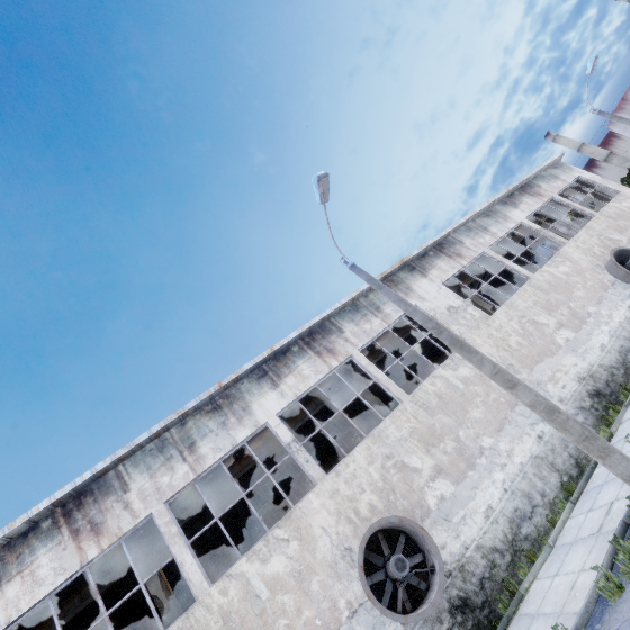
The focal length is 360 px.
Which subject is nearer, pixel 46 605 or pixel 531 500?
pixel 531 500

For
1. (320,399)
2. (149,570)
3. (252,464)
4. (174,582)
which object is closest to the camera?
(149,570)

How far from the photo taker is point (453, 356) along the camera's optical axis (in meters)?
14.3

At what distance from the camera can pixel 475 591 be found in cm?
972

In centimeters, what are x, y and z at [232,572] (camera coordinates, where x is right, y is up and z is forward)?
(-218, -678, 987)

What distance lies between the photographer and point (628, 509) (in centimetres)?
756

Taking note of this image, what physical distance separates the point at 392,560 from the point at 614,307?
49.2 feet

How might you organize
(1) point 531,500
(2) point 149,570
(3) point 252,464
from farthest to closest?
(3) point 252,464 > (2) point 149,570 > (1) point 531,500

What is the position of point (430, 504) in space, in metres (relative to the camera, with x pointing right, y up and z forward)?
(3.45, -5.64, 10.98)

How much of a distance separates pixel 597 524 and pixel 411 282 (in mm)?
10724

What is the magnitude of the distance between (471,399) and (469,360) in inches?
193

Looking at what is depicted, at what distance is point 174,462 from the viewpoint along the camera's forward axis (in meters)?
11.6

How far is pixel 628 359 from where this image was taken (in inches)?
569

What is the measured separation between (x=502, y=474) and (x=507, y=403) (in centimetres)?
262

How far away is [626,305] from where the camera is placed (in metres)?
16.3

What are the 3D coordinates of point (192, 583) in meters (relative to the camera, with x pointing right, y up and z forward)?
(-3.16, -6.94, 9.70)

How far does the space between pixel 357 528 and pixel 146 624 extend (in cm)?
1699

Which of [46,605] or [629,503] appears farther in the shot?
[46,605]

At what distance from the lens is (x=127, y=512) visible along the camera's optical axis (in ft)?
35.0

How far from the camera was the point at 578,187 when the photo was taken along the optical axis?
24.8 metres

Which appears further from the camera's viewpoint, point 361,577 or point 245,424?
point 245,424

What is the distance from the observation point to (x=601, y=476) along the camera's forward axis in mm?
10325

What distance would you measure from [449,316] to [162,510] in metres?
12.7
